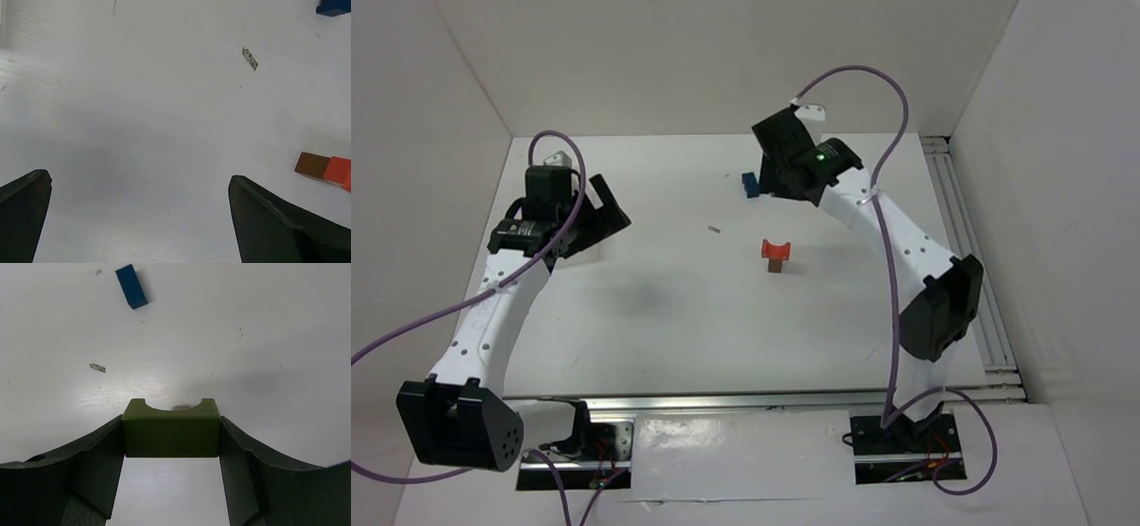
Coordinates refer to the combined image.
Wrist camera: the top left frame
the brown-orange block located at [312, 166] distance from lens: 0.425 metres
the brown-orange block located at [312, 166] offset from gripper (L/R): 0.214 metres to the right
